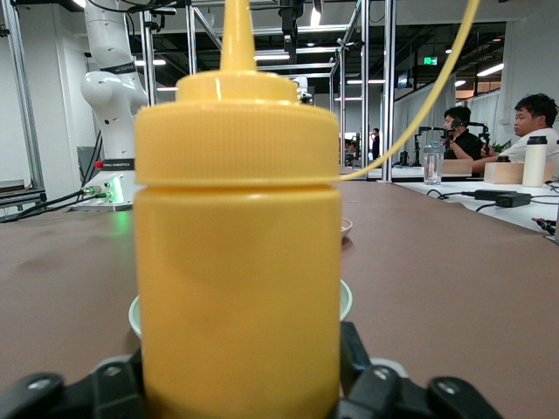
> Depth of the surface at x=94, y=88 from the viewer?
It's 36 inches away.
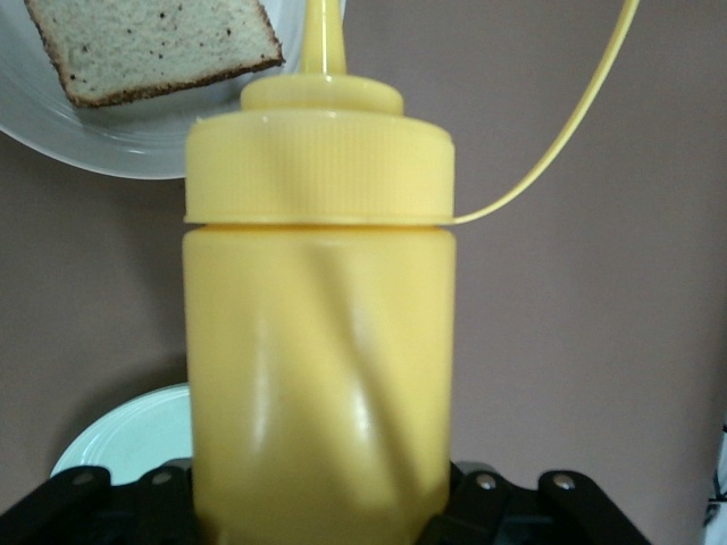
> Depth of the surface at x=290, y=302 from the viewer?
It's 3 inches away.
